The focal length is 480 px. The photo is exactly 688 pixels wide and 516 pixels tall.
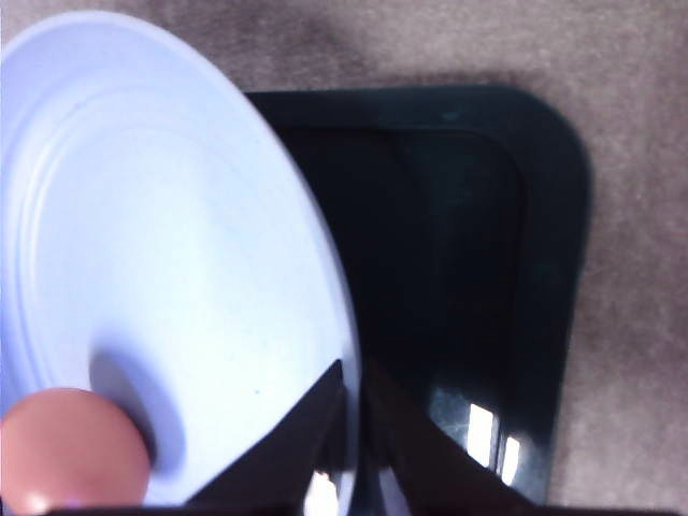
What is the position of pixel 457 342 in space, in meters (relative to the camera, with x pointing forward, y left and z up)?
(0.121, -0.026, -0.021)

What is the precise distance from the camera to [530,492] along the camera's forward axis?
115 millimetres

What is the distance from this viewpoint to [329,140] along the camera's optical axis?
0.13 m

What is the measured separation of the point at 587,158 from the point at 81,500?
0.593ft

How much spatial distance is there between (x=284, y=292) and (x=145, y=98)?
69mm

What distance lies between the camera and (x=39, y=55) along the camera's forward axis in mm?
142

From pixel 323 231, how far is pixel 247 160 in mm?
41

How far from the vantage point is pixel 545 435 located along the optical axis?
0.363 feet

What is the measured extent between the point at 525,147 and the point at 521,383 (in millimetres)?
53

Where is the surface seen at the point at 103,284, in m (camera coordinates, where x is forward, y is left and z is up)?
(0.181, 0.092, -0.010)

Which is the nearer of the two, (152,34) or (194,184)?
(152,34)

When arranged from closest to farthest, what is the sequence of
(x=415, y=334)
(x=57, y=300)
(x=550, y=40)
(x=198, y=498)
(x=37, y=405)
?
(x=198, y=498), (x=550, y=40), (x=415, y=334), (x=37, y=405), (x=57, y=300)

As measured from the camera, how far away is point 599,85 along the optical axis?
10.1 centimetres

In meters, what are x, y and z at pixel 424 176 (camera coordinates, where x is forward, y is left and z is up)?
(0.118, -0.017, 0.020)

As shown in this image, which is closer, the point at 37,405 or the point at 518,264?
the point at 518,264

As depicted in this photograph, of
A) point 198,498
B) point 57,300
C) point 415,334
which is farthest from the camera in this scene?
point 57,300

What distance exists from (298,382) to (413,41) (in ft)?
0.31

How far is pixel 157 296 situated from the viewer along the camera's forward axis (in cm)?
16.7

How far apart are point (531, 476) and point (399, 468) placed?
56 mm

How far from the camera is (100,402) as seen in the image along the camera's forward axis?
0.18m

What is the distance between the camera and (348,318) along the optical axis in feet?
0.34

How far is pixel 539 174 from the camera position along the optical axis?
0.10 m

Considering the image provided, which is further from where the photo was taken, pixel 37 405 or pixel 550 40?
pixel 37 405
